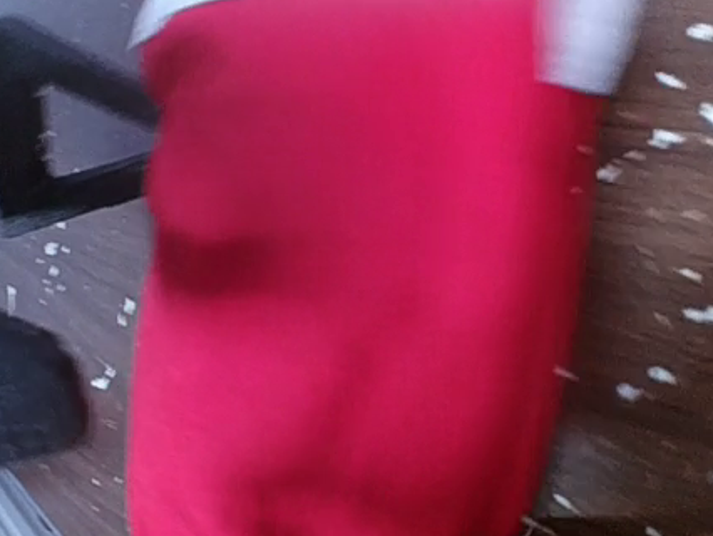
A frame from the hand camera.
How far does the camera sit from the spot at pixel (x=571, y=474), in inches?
3.5 inches from the camera.

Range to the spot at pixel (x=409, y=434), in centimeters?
Depth: 8.8 centimeters.

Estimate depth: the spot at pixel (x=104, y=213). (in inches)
7.3 inches.

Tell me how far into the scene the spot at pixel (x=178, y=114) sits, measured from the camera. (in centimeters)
Looks like 11.5 centimeters.

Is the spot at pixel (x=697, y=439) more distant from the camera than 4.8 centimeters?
Yes.

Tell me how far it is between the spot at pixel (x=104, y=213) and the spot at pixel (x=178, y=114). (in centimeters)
Best guess: 8.7 centimeters.

